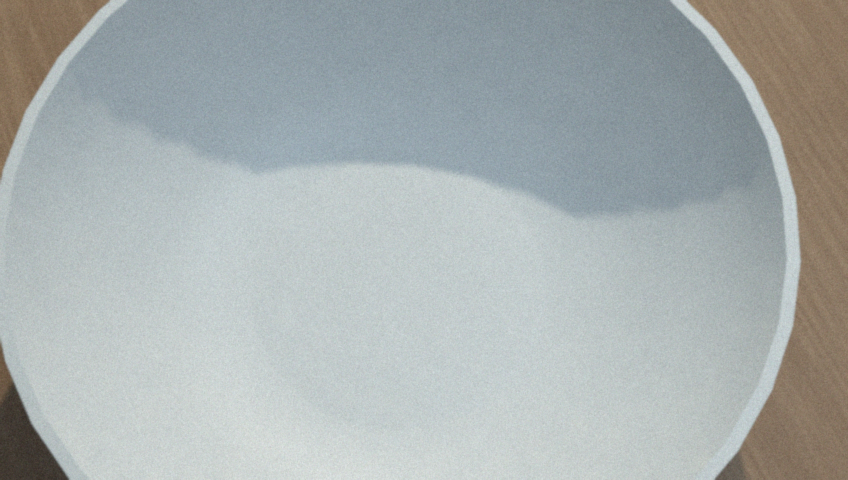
1. What's the distance from my viewpoint to point (574, 359), in inches?
14.0 inches
2. Point (223, 159) — depth, in inches?
14.7 inches
3. How far does point (179, 103) lie from the point of view of this shot, in inches?
14.5 inches
